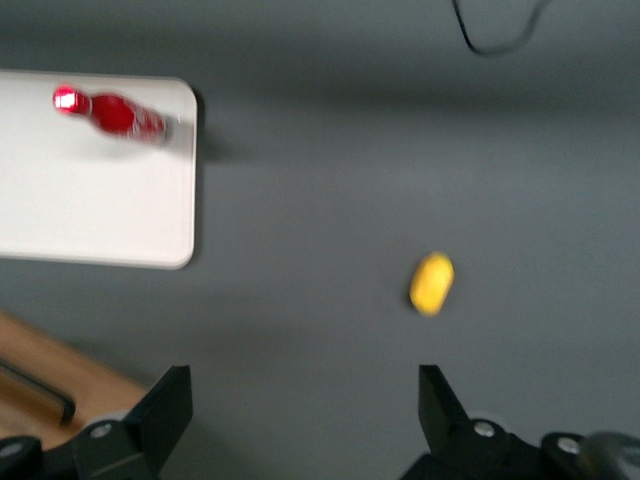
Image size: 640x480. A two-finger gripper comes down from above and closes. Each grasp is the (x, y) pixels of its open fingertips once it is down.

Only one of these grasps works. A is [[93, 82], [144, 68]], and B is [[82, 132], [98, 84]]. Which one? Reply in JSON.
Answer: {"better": "B", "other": "misses"}

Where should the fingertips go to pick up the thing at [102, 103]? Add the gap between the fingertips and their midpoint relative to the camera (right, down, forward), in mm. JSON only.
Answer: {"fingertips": [[89, 132], [100, 87]], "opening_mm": 50, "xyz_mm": [-248, -141, 411]}

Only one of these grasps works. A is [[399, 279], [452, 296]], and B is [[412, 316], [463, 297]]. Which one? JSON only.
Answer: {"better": "A", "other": "slips"}

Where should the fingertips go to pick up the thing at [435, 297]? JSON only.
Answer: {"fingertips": [[403, 291], [455, 272]]}

